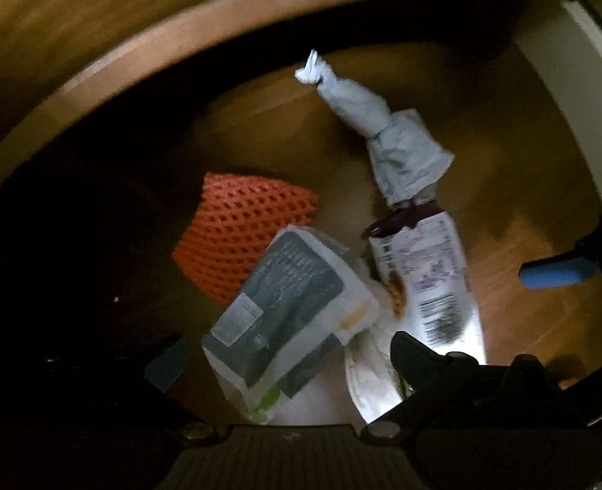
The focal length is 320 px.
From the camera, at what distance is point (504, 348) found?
0.717 ft

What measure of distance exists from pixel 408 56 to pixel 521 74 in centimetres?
13.6

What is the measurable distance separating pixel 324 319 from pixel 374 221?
0.293ft

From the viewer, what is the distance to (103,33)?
9.3cm

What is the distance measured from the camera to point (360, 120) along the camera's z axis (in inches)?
7.94

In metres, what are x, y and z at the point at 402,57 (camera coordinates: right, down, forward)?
(0.087, -0.161, 0.231)

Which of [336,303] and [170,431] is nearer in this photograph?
[170,431]

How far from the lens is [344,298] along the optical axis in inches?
6.20

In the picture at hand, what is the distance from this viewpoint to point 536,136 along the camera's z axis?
23.1 centimetres

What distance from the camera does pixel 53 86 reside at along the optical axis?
0.099 metres

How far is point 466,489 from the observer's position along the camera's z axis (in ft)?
0.128

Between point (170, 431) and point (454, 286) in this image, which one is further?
point (454, 286)

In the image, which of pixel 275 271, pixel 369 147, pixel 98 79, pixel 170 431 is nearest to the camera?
pixel 170 431

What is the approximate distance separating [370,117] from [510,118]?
0.150 meters

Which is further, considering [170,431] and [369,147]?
[369,147]

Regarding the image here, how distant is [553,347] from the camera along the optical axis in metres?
0.219

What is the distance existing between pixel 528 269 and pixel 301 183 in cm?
15.9

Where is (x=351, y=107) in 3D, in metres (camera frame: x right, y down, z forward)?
(0.034, -0.092, 0.201)

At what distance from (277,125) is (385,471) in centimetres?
22.2

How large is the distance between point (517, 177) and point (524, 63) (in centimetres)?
14.7

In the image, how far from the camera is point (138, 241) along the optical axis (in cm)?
21.8

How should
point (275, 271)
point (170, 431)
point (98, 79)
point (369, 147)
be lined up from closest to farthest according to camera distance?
point (170, 431) < point (98, 79) < point (275, 271) < point (369, 147)

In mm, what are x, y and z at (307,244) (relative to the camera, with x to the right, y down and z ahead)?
(3, 0, 172)
